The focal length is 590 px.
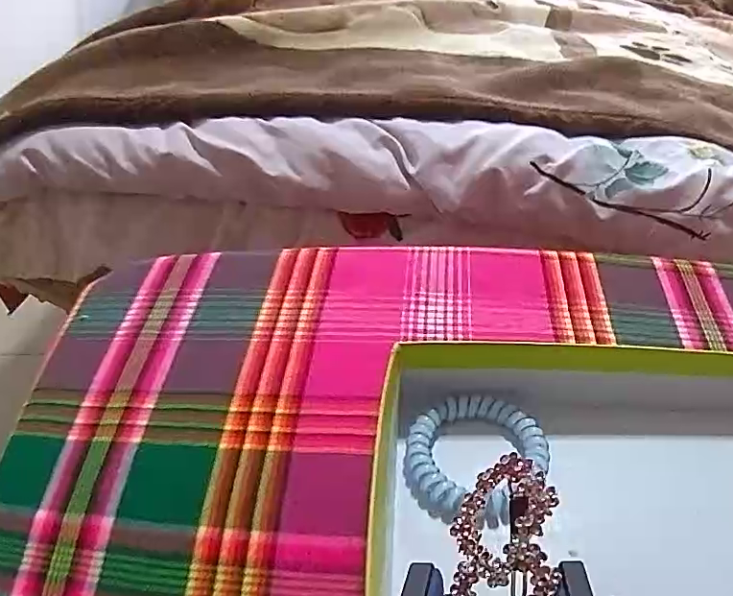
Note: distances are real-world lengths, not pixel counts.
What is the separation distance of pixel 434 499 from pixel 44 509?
0.529ft

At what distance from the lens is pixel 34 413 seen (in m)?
0.249

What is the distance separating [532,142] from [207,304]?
389 mm

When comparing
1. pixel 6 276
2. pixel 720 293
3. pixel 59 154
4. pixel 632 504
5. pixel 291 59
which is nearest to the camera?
pixel 632 504

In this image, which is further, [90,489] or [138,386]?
[138,386]

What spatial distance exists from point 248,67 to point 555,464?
667 millimetres

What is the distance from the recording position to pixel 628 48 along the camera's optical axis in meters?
0.953

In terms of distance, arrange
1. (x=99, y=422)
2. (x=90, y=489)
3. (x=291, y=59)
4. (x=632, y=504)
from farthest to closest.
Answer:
1. (x=291, y=59)
2. (x=99, y=422)
3. (x=90, y=489)
4. (x=632, y=504)

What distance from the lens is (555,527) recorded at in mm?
185

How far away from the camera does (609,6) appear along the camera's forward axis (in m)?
1.422

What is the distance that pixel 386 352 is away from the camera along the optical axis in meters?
0.263

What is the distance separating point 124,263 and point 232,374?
0.424m

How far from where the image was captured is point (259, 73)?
698mm

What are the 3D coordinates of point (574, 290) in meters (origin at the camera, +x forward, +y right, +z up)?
(0.294, 0.107, 0.006)

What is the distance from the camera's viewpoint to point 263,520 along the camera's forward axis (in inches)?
7.86

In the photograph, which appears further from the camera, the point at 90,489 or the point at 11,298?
the point at 11,298

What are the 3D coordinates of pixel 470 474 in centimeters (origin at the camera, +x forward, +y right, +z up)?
(20.5, 3.7, -6.4)

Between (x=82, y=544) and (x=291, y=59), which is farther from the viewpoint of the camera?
(x=291, y=59)

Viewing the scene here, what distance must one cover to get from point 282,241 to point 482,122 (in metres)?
0.240

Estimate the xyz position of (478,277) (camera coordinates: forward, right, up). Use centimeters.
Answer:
(30.4, 5.7, 1.1)

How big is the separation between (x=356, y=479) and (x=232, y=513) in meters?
0.048

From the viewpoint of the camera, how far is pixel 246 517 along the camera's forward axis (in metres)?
0.201

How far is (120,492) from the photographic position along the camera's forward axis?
212mm
